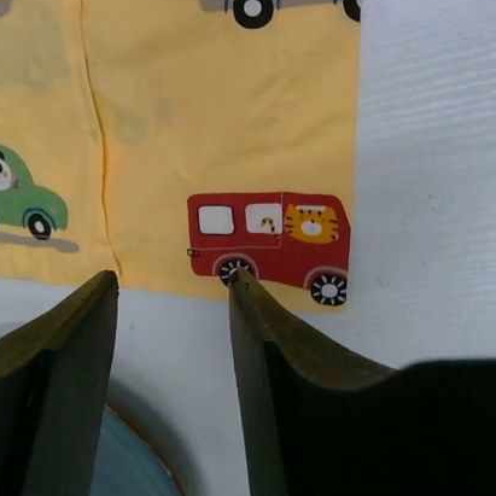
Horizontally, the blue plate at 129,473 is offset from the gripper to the left.
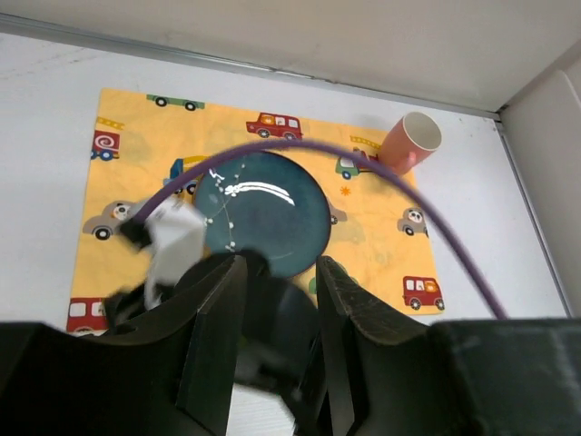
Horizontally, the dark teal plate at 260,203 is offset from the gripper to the left.
